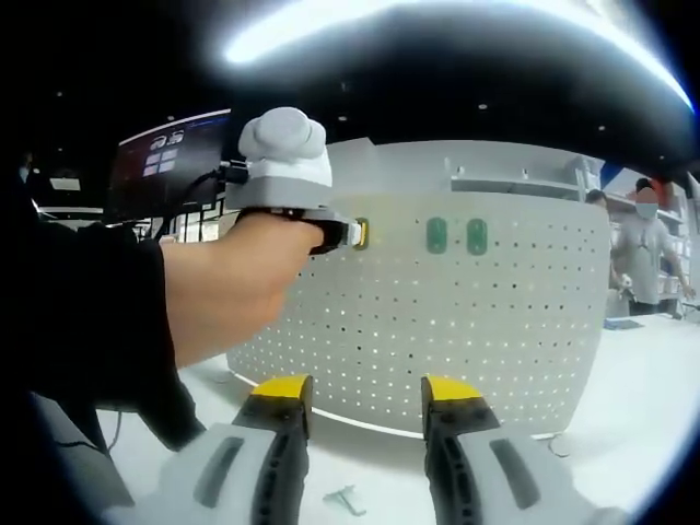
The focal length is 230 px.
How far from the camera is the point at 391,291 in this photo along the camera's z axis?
0.302 meters

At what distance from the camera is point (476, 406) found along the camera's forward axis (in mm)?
72

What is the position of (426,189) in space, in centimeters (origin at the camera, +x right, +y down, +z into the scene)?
(76.2, -95.3, 262.5)

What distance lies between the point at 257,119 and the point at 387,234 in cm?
21.5

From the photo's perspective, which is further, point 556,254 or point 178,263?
point 556,254

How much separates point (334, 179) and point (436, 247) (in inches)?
117.31

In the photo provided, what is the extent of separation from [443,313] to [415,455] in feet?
0.726

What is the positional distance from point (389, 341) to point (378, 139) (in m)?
3.054

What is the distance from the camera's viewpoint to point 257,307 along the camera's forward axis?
0.122 m

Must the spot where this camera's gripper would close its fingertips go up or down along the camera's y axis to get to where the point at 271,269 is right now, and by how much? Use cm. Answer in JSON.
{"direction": "up", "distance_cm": 5.5}

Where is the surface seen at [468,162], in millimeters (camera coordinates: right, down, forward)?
(1290, -1296, 2409)

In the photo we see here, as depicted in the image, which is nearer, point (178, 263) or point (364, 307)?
point (178, 263)

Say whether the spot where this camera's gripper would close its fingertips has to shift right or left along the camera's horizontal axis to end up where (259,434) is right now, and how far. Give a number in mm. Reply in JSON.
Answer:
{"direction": "left", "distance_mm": 46}

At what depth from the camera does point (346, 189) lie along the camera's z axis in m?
2.922

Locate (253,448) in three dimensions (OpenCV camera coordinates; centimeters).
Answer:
(-3.4, 5.6, 4.9)

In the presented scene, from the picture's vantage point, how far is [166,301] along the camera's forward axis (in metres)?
0.082

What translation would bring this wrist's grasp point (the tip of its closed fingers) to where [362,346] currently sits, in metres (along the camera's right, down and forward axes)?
(-0.012, 0.057, 0.193)

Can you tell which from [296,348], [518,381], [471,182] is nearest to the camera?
[518,381]

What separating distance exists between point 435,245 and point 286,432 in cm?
26.0

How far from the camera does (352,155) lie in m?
2.891

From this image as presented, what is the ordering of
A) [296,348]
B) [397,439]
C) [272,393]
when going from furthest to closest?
[296,348] → [397,439] → [272,393]

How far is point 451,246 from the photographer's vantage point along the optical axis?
0.270 metres

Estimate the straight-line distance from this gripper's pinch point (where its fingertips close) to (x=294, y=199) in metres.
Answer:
0.117

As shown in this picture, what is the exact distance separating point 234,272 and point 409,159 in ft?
9.838

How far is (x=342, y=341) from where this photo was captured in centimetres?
33.2

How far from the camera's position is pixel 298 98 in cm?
207.9

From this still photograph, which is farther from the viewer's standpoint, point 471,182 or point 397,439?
point 471,182
